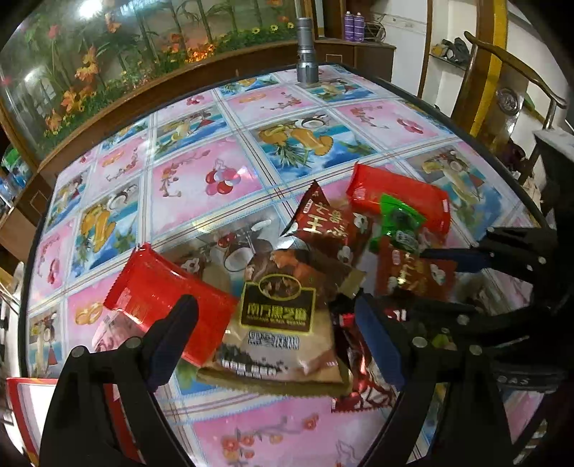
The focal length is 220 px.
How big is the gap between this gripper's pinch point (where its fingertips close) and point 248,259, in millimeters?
51

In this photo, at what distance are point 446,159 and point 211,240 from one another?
0.30 metres

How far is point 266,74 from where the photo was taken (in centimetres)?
42.4

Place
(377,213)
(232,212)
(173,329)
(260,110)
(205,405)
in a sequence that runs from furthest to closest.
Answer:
(260,110) → (232,212) → (377,213) → (205,405) → (173,329)

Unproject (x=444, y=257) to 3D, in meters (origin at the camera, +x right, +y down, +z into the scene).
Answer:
(0.125, 0.016, 0.129)

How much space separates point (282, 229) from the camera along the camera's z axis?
186mm

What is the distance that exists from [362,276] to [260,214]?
10.4cm

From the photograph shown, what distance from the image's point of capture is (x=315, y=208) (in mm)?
157

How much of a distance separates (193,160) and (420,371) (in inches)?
11.69

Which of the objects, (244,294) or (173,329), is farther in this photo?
(244,294)

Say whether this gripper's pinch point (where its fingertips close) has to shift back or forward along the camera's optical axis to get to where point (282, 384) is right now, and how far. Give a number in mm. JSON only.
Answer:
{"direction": "back", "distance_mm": 31}

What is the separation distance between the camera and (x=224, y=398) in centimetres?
11.7

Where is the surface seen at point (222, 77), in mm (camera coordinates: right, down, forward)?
(-281, -829, 922)

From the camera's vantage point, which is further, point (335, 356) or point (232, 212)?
point (232, 212)

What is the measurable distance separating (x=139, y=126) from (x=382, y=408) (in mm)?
564

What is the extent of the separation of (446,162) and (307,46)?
1.100 feet

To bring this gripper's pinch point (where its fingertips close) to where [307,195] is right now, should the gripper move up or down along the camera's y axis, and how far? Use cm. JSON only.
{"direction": "up", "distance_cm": 6.5}

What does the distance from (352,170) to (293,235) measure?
0.377 feet

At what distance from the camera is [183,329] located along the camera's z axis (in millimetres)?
89

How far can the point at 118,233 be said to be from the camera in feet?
0.69

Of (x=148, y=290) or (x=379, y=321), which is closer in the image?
(x=379, y=321)

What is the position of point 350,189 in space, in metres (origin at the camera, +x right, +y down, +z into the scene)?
(0.064, -0.040, 0.181)

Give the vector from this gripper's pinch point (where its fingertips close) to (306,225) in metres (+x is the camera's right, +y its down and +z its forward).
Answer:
(0.022, -0.042, 0.022)

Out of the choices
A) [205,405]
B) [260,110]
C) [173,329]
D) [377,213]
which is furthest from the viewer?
[260,110]

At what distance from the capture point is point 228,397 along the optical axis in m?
0.12

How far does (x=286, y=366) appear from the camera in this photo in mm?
101

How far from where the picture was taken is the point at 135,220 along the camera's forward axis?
0.22 meters
